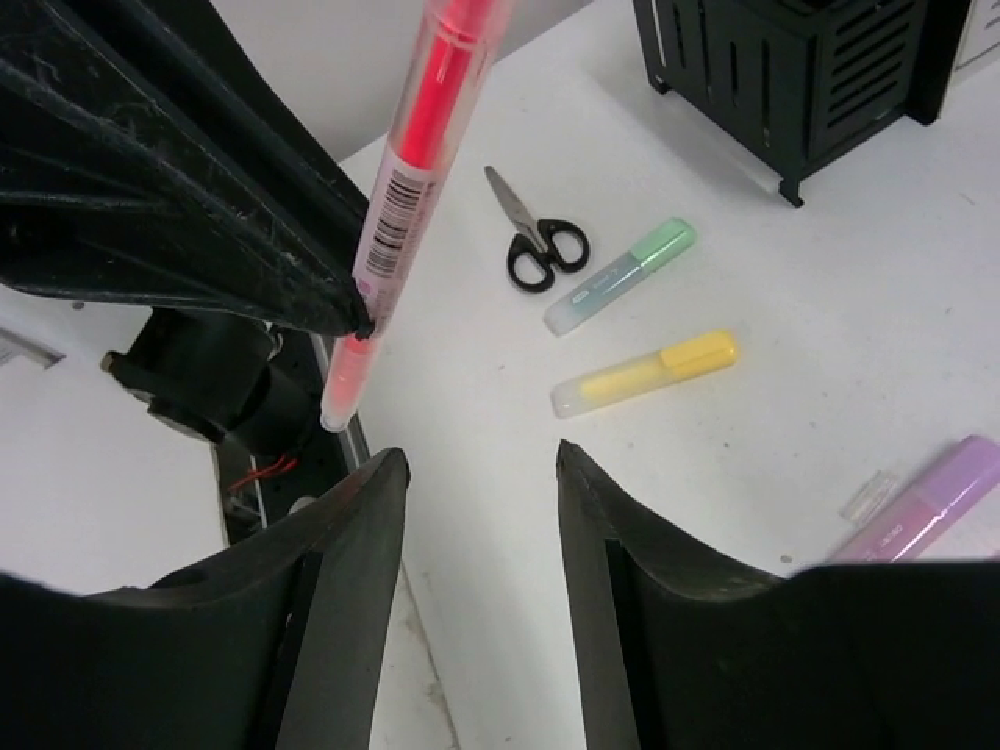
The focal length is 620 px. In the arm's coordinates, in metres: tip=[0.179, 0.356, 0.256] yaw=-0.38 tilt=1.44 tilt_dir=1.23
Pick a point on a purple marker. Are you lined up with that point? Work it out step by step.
Purple marker: at (963, 477)
Spot straight below the gripper: (643, 628)
Offset right in the picture ≈ 0.167 m
Offset up in the picture ≈ 0.053 m
Picture right, in the arm's axes = (cos(yaw), sin(yaw)) = (cos(-0.38), sin(-0.38)) = (0.929, -0.371)
Picture up, in the arm's axes = (-sin(yaw), cos(yaw)) = (0.371, 0.929)
Move = offset right × picture right + offset up × picture up = 0.167 × (0.929, -0.371) + 0.053 × (0.371, 0.929) = (0.175, -0.013) m
New position = tip + move = (0.179, 0.356) + (0.175, -0.013) = (0.354, 0.343) m
Length of the move = √(0.175² + (-0.013)²) = 0.175 m
Lined up (within 0.02 m)? 0.175 ≥ 0.02, so no
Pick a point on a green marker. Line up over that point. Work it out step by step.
Green marker: at (613, 282)
Spot straight below the gripper: (643, 628)
Offset right in the picture ≈ 0.013 m (as if seen from straight overhead; perspective puts the point's pixel left of the landing spot)
Offset up in the picture ≈ 0.225 m
Picture right, in the arm's axes = (cos(yaw), sin(yaw)) = (cos(-0.38), sin(-0.38)) = (0.929, -0.371)
Picture up, in the arm's axes = (-sin(yaw), cos(yaw)) = (0.371, 0.929)
Move = offset right × picture right + offset up × picture up = 0.013 × (0.929, -0.371) + 0.225 × (0.371, 0.929) = (0.096, 0.204) m
New position = tip + move = (0.179, 0.356) + (0.096, 0.204) = (0.275, 0.560) m
Length of the move = √(0.096² + 0.204²) = 0.225 m
Lined up before the move (within 0.02 m)? 0.225 ≥ 0.02, so no
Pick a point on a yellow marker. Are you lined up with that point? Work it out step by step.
Yellow marker: at (696, 358)
Spot straight below the gripper: (643, 628)
Offset right in the picture ≈ 0.056 m
Offset up in the picture ≈ 0.148 m
Picture right, in the arm's axes = (cos(yaw), sin(yaw)) = (cos(-0.38), sin(-0.38)) = (0.929, -0.371)
Picture up, in the arm's axes = (-sin(yaw), cos(yaw)) = (0.371, 0.929)
Move = offset right × picture right + offset up × picture up = 0.056 × (0.929, -0.371) + 0.148 × (0.371, 0.929) = (0.107, 0.117) m
New position = tip + move = (0.179, 0.356) + (0.107, 0.117) = (0.286, 0.473) m
Length of the move = √(0.107² + 0.117²) = 0.159 m
Lined up (within 0.02 m)? 0.159 ≥ 0.02, so no
